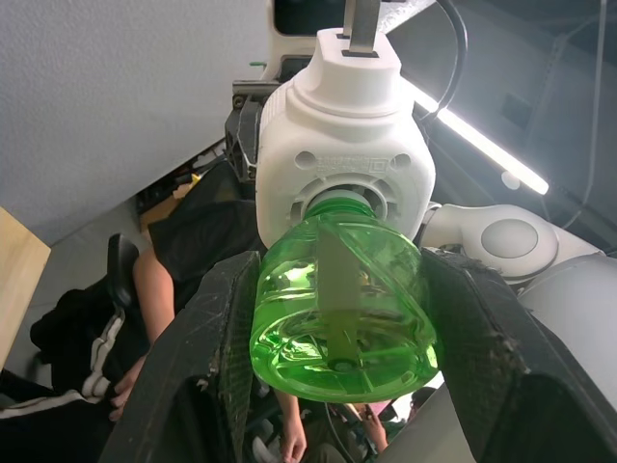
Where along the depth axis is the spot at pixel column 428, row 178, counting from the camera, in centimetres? The spot at pixel column 428, row 178 sits about 10.8cm away.
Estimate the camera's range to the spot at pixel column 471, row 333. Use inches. Roughly 2.8in.
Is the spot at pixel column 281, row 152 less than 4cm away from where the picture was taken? No
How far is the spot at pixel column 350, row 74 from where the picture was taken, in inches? I'd say 3.6in.
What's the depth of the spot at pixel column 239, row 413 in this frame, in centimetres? 7.1cm or so.
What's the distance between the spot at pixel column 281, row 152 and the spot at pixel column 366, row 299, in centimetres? Estimated: 4.3cm.
